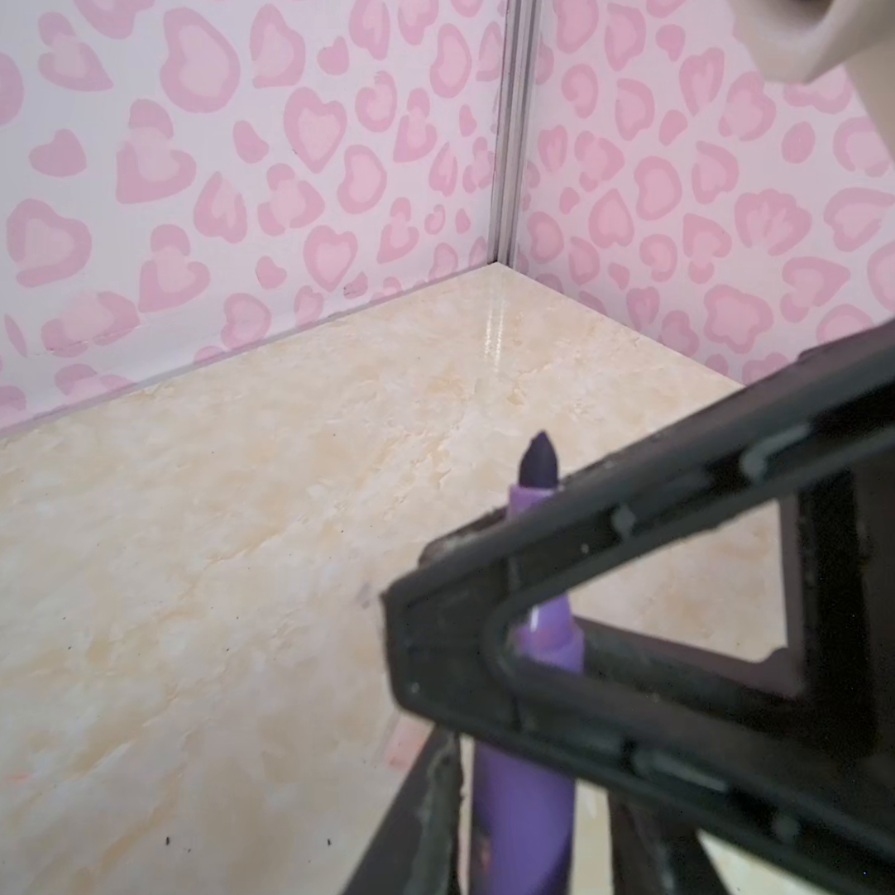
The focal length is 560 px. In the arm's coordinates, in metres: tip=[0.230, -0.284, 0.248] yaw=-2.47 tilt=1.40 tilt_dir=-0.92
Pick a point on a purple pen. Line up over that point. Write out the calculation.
Purple pen: at (533, 827)
Going straight down, the gripper lands at: (527, 754)
Offset right in the image ≈ 0.001 m
Offset up in the image ≈ -0.012 m
Image right, in the arm's axes = (cos(yaw), sin(yaw)) = (cos(-2.47), sin(-2.47)) = (-0.783, -0.622)
Image up, in the arm's axes = (-sin(yaw), cos(yaw)) = (0.622, -0.783)
Move = offset right × image right + offset up × image up = 0.001 × (-0.783, -0.622) + (-0.012) × (0.622, -0.783) = (-0.008, 0.009) m
Target = tip + move = (0.230, -0.284) + (-0.008, 0.009) = (0.222, -0.275) m
Distance to move = √((-0.008)² + 0.009²) = 0.012 m
Already lined up (within 0.02 m)? 0.012 < 0.02, so yes
